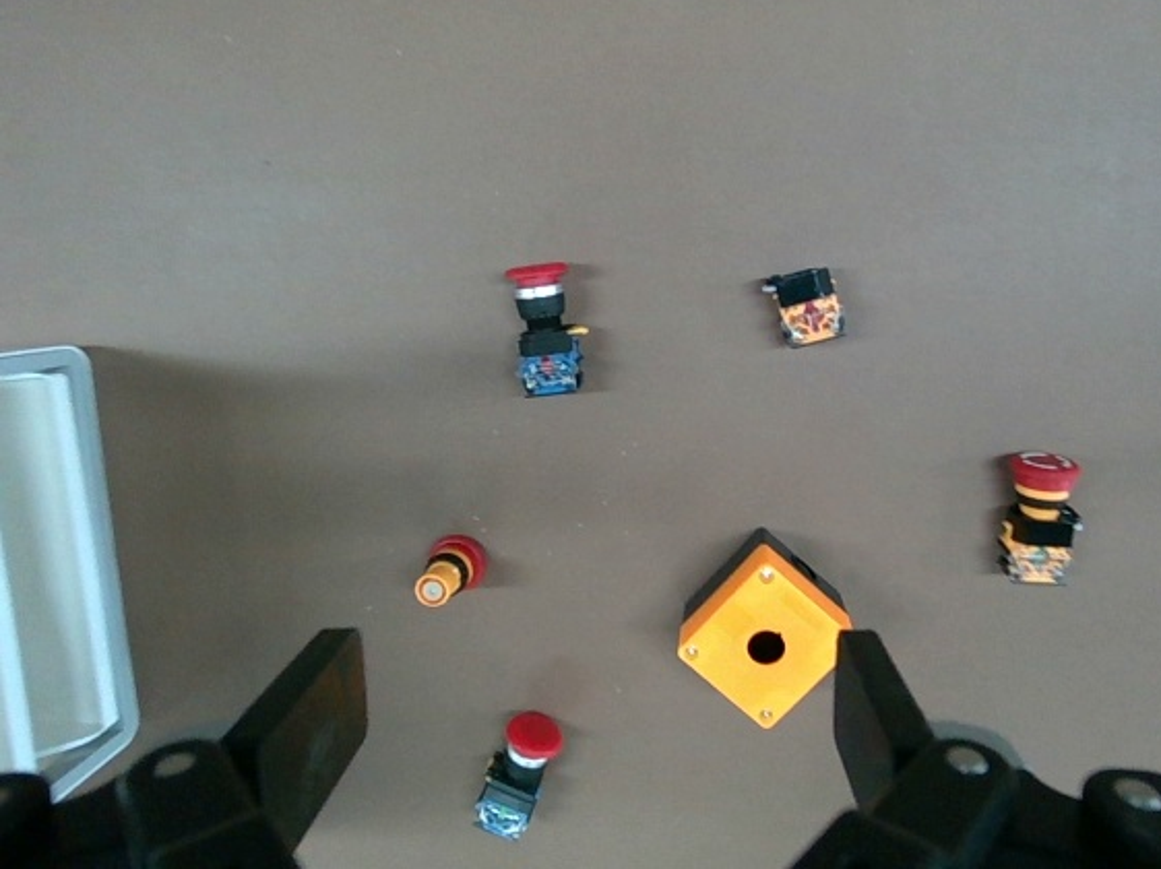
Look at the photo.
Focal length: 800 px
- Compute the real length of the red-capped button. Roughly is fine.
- roughly 3 inches
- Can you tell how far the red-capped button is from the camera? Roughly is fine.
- roughly 21 inches
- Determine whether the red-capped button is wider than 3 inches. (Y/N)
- N
